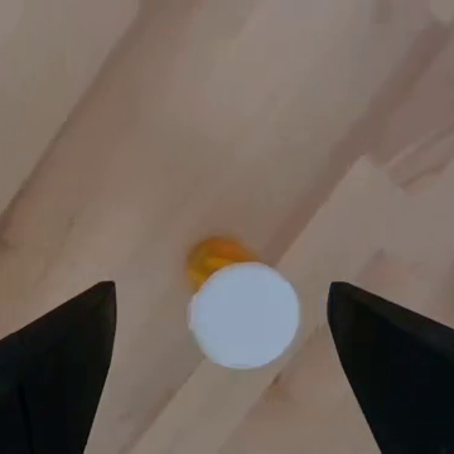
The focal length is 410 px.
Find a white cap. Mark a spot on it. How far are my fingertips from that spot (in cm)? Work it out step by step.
Where the fingertips would meet: pixel (228, 302), depth ≈ 11.0 cm
White cap: pixel (245, 303), depth ≈ 16.8 cm
Ahead = object depth − fingertip depth = 16.8 − 11.0 = 5.8 cm
Right of the fingertips ≈ 1.2 cm
Down from the fingertips ≈ 1.1 cm
Distance = √(ahead² + right² + down²) = √(5.8² + 1.2² + 1.1²) = 6.0 cm
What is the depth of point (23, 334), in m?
0.07
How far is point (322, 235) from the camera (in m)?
0.24
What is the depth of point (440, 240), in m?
0.25
